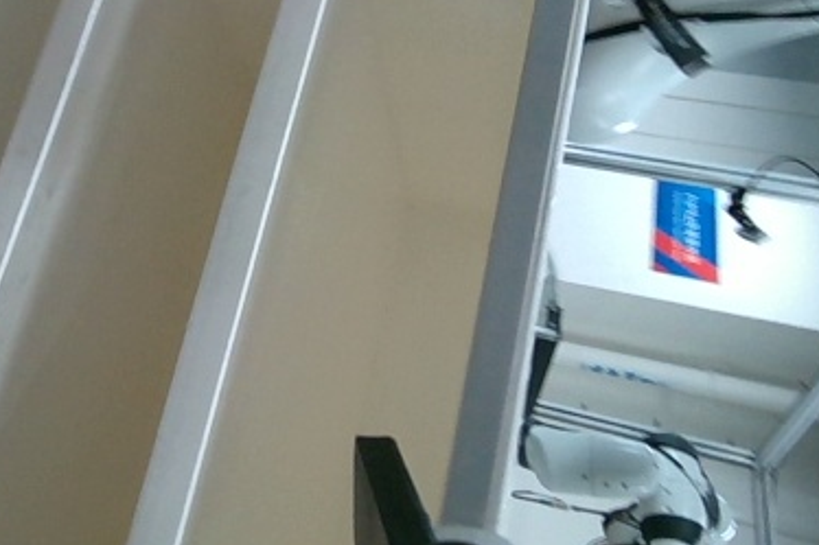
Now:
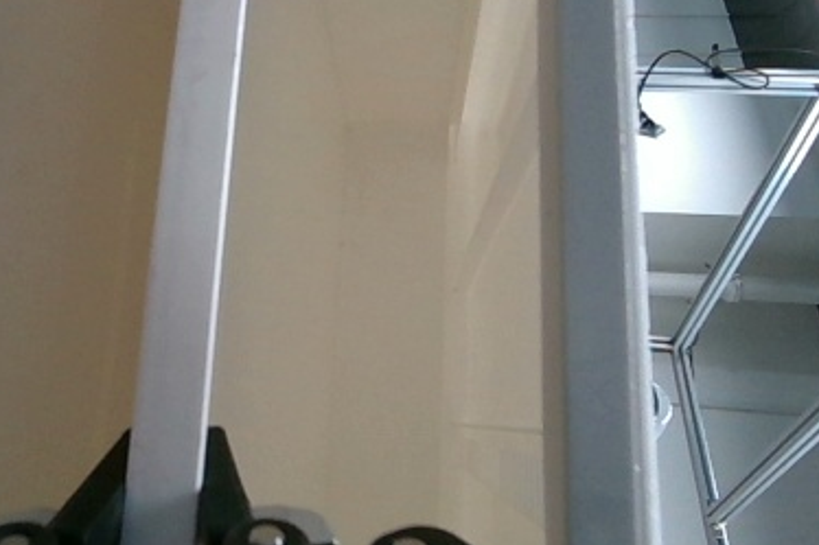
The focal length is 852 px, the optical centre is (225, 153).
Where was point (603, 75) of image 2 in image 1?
[527, 241]
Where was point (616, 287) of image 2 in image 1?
[503, 394]
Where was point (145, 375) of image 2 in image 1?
[172, 394]
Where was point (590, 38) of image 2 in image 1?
[523, 211]
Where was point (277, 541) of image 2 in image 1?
on the gripper
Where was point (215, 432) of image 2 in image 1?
on the gripper
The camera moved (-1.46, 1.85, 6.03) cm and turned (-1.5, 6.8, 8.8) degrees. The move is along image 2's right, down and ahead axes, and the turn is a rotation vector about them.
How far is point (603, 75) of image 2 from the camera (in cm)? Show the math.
Same point in image 1: (527, 241)
Lens distortion: small
Without the rotation = (527, 241) rotated by (1.5, -6.8, -8.8) degrees = (425, 178)
Shift in x = 425 − 603 = -178 px
Pixels from centre = 425 − 225 = 200 px
Depth = (focal length × move right − pixels from centre × move ahead) ÷ shift = (852 × (-1.46) − 200 × 6.03) ÷ (-178) = (-1243.92 − 1206) ÷ (-178) = -2449.92 ÷ (-178) = 13.8 cm
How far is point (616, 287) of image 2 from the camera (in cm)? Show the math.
Same point in image 1: (503, 394)
Lens distortion: small
Without the rotation = (503, 394) rotated by (1.5, -6.8, -8.8) degrees = (424, 327)
Shift in x = 424 − 616 = -192 px
Pixels from centre = 424 − 225 = 199 px
Depth = (focal length × move right − pixels from centre × move ahead) ÷ shift = (852 × (-1.46) − 199 × 6.03) ÷ (-192) = (-1243.92 − 1199.97) ÷ (-192) = -2443.89 ÷ (-192) = 12.7 cm
